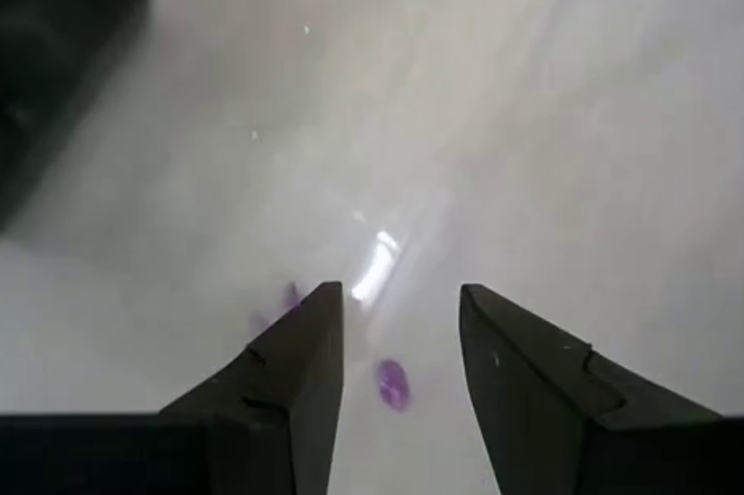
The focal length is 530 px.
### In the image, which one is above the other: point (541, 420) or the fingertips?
the fingertips

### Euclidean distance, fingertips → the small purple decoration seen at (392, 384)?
approx 0.162 metres

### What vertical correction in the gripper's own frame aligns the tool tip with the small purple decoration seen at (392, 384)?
0.111 metres down

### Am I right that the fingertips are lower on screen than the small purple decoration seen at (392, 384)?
no

